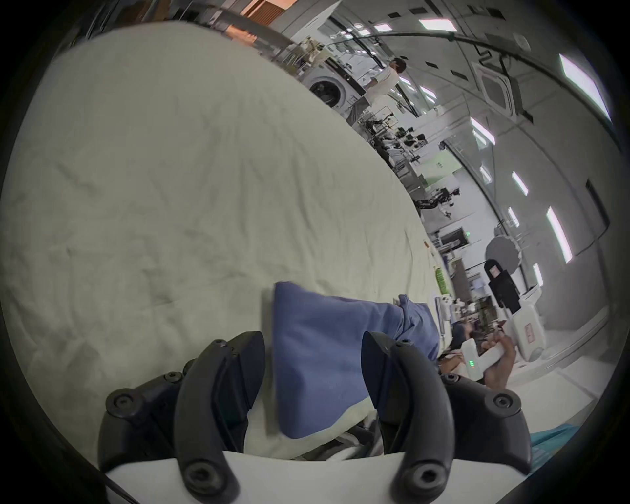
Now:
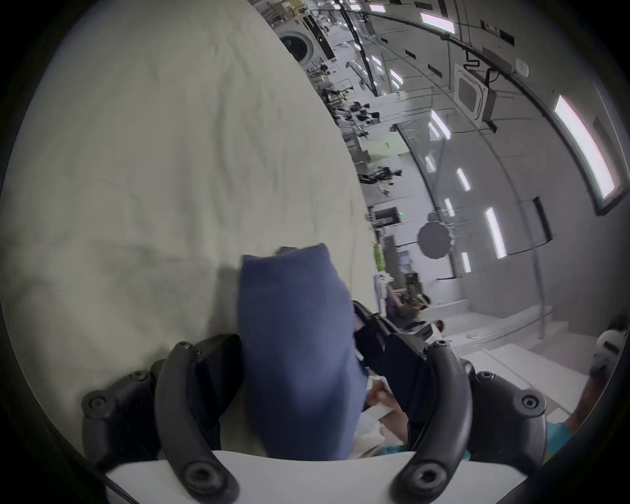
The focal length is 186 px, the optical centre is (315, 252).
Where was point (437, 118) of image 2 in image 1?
[477, 124]
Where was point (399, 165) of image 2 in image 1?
[456, 183]
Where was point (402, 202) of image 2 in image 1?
[466, 221]
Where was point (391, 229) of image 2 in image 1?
[460, 252]
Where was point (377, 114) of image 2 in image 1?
[422, 136]
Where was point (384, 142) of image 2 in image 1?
[436, 163]
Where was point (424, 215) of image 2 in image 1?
[491, 230]
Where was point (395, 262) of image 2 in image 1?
[467, 286]
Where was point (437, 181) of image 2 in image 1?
[496, 191]
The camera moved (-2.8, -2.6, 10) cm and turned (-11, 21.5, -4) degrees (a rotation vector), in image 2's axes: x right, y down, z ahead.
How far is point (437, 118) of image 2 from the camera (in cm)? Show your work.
In image 1: (477, 124)
Lens distortion: too large to triangulate
Depth ≈ 388.4 cm
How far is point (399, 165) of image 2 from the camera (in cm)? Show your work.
In image 1: (456, 183)
Lens distortion: too large to triangulate
Depth ≈ 471.0 cm
